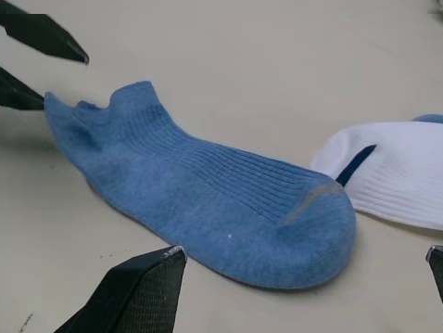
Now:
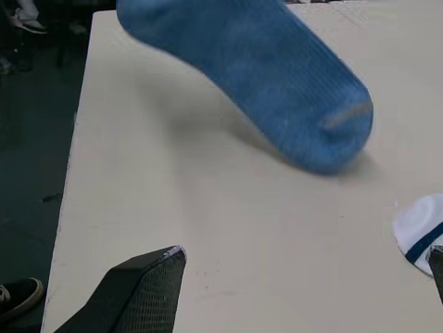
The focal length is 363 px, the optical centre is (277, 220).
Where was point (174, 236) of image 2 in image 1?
[69, 220]
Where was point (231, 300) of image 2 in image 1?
hidden
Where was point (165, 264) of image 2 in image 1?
on the gripper
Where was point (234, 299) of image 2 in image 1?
hidden
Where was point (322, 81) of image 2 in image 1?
moved
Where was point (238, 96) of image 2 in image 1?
moved
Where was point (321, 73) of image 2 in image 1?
moved
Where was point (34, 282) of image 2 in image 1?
out of view
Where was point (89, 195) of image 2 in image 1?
out of view
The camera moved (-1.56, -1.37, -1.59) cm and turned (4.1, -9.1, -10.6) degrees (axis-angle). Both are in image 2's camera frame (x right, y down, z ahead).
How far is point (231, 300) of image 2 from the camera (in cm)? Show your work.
Same point in image 1: hidden, so can't triangulate
Depth ~ 19.3 cm
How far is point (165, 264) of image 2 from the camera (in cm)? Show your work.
Same point in image 1: it moves with the camera, so can't triangulate
Depth ~ 8.8 cm
